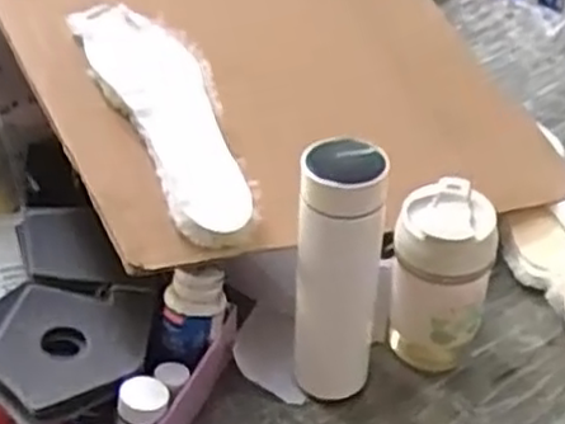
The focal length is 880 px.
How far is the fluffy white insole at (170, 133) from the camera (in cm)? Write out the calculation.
Endpoints: (108, 4), (242, 242)
Physical size ≈ 22.6 cm
Size in the image = √((242 - 108)² + (242 - 4)²) = 273 px
Depth = focal length · physical size / size in the image = 880 · 22.6 / 273 = 72.8 cm
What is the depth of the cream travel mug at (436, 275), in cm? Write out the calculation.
Endpoints: (451, 176), (434, 373)
Physical size ≈ 17.2 cm
Size in the image = √((451 - 434)² + (373 - 176)²) = 198 px
Depth = focal length · physical size / size in the image = 880 · 17.2 / 198 = 76.4 cm
